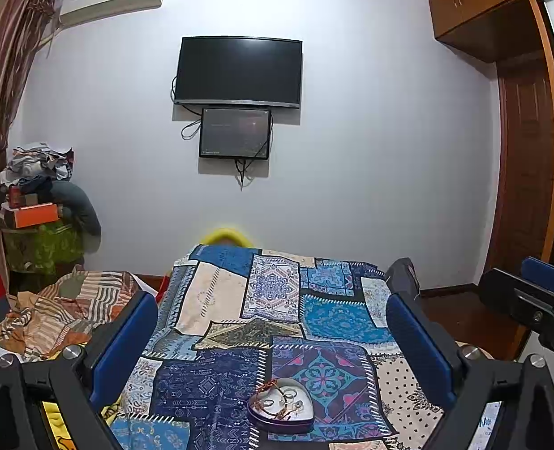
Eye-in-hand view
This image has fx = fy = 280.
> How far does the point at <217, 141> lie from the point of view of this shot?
1.48 meters.
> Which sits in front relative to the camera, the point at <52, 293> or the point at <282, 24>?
The point at <52, 293> is nearer.
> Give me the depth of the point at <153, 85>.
Somewhere near 1.43 meters.
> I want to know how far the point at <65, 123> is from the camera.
Depth: 1.39 meters.
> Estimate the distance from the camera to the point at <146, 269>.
I'd estimate 1.68 meters.
